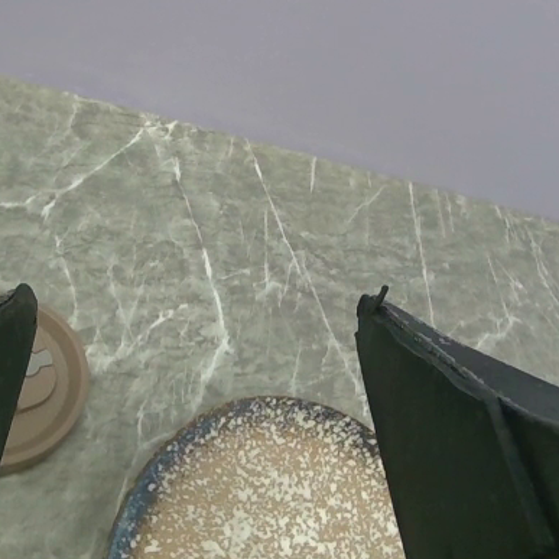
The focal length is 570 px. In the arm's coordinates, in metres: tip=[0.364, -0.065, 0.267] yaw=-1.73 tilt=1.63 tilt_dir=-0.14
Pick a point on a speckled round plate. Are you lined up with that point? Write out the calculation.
Speckled round plate: at (267, 487)
Where the gripper would land if lowered straight down: (21, 542)
Offset right in the image ≈ 0.155 m
Offset up in the image ≈ 0.051 m
Image right, in the arm's axes = (cos(yaw), sin(yaw)) = (cos(-1.73), sin(-1.73)) = (-0.159, -0.987)
Image up, in the arm's axes = (-sin(yaw), cos(yaw)) = (0.987, -0.159)
Move = offset right * image right + offset up * image up = 0.155 * (-0.159, -0.987) + 0.051 * (0.987, -0.159) = (0.026, -0.161) m
Goal = tip + move = (0.364, -0.065) + (0.026, -0.161) = (0.390, -0.226) m
Length of the move = sqrt(0.026^2 + (-0.161)^2) = 0.163 m
Lined up (within 0.02 m)? 0.163 >= 0.02, so no
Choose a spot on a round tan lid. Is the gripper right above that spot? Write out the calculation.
Round tan lid: at (55, 384)
Where the gripper would land if lowered straight down: (21, 542)
Offset right in the image ≈ -0.002 m
Offset up in the image ≈ 0.091 m
Image right, in the arm's axes = (cos(yaw), sin(yaw)) = (cos(-1.73), sin(-1.73)) = (-0.159, -0.987)
Image up, in the arm's axes = (-sin(yaw), cos(yaw)) = (0.987, -0.159)
Move = offset right * image right + offset up * image up = -0.002 * (-0.159, -0.987) + 0.091 * (0.987, -0.159) = (0.090, -0.012) m
Goal = tip + move = (0.364, -0.065) + (0.090, -0.012) = (0.454, -0.077) m
Length of the move = sqrt(0.090^2 + (-0.012)^2) = 0.091 m
Lined up (within 0.02 m)? 0.091 >= 0.02, so no
